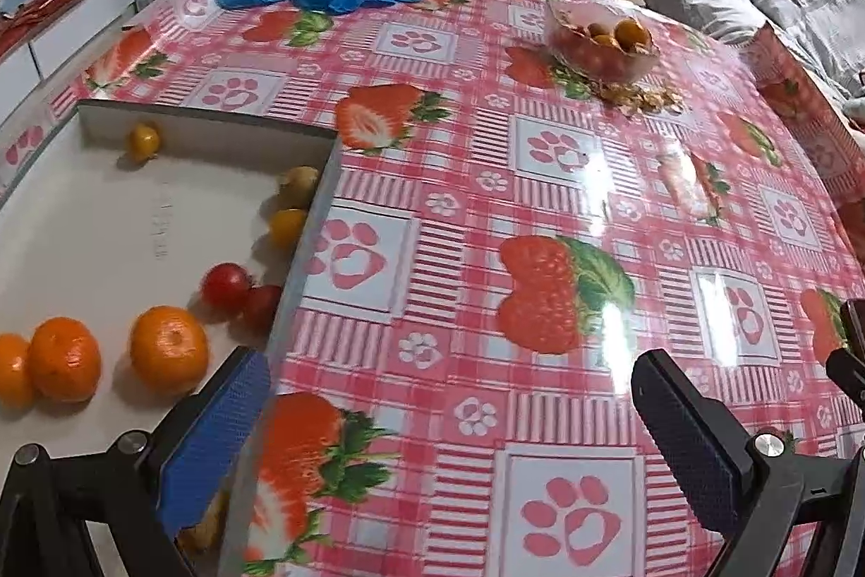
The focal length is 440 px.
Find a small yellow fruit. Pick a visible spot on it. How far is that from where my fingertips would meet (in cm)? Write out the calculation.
Where the fingertips would meet: at (447, 339), depth ≈ 13.1 cm
Small yellow fruit: at (287, 227), depth ≈ 21.0 cm
Ahead = object depth - fingertip depth = 21.0 - 13.1 = 7.9 cm
Right of the fingertips ≈ -8.1 cm
Down from the fingertips ≈ -3.4 cm
Total distance = √(ahead² + right² + down²) = √(7.9² + (-8.1)² + (-3.4)²) = 11.8 cm
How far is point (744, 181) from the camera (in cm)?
34.5
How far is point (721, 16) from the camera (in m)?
1.290
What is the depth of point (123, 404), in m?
0.148
